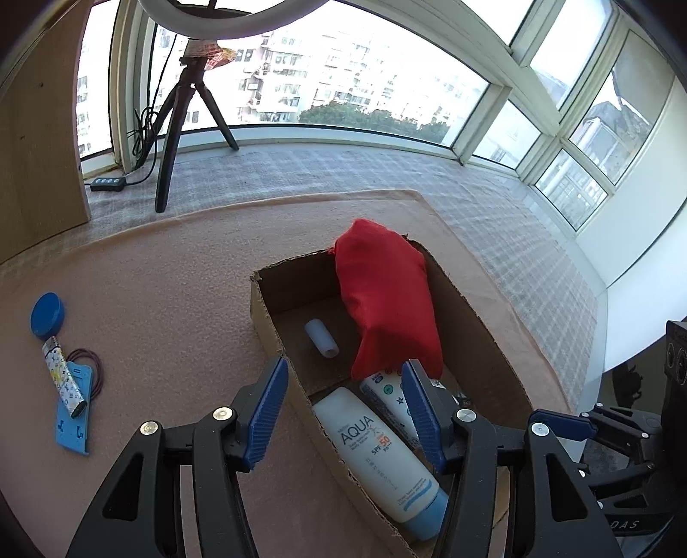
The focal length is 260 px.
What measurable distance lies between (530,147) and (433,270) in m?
1.376

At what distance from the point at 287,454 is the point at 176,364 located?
11.1 centimetres

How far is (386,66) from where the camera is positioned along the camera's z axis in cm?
41.6

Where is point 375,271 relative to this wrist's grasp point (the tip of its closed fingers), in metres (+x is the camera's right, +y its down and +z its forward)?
(0.020, -0.048, 0.043)

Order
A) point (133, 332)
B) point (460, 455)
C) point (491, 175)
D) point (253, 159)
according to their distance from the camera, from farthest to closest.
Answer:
point (491, 175)
point (253, 159)
point (133, 332)
point (460, 455)

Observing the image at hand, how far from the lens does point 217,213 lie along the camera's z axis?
279mm

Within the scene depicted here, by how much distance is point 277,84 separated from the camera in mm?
363

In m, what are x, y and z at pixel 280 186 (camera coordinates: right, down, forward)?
(-0.093, -0.150, 0.348)

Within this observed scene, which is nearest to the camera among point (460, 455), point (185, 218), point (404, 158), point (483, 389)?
point (460, 455)

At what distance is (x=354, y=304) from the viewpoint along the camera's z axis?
0.549 feet

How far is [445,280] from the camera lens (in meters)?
0.235

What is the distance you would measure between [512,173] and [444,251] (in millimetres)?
1125

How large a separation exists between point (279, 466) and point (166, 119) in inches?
19.71

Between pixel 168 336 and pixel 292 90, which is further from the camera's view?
pixel 292 90

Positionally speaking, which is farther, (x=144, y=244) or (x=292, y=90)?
(x=292, y=90)

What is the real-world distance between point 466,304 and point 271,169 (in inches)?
13.11

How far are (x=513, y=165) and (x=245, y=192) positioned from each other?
134.5 cm

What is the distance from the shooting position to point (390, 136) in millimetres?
596

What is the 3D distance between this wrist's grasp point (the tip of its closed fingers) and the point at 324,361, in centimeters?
9.0

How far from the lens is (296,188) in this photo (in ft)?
1.171

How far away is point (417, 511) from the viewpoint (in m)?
0.131

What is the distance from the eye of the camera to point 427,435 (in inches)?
3.11

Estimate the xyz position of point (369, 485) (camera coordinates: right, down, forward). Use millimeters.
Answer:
(16, 127, 141)

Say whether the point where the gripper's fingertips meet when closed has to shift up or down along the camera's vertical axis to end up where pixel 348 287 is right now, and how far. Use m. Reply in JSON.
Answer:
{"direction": "up", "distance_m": 0.038}

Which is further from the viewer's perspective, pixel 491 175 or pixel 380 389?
pixel 491 175

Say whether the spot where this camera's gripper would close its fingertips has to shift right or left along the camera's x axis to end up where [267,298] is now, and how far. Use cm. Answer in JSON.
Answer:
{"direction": "left", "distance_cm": 6.1}

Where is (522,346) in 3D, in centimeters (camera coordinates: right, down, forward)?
(25.6, 7.7, 31.9)
